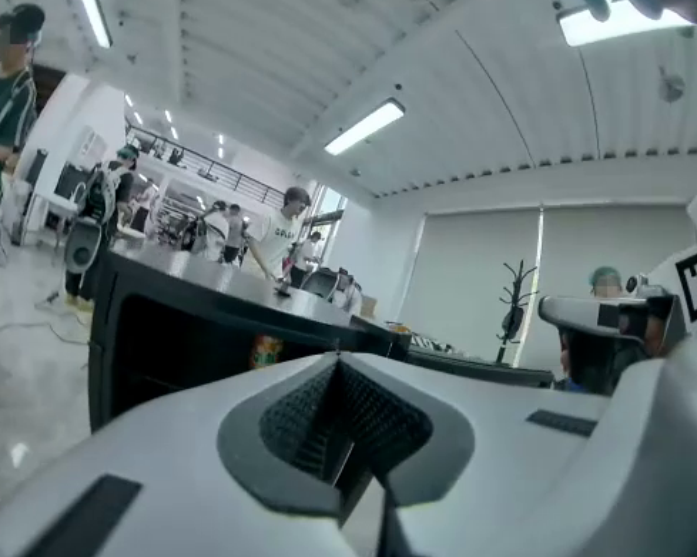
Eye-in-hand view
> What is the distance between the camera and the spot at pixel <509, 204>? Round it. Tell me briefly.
About 2.0m from the camera.
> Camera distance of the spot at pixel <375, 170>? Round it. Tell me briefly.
Roughly 2.9m from the viewpoint.
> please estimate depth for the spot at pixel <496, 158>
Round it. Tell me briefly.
The depth is 1.9m.
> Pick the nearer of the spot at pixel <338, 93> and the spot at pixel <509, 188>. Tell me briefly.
Pretty sure it's the spot at pixel <338, 93>.
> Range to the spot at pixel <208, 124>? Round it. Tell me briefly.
Close to 2.2m.
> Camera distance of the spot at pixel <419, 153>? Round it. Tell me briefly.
That's 2.2m.
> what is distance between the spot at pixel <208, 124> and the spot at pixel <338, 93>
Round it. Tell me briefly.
Just about 2.0m.
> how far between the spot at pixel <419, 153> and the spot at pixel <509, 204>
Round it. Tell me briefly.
They're about 1.2m apart.
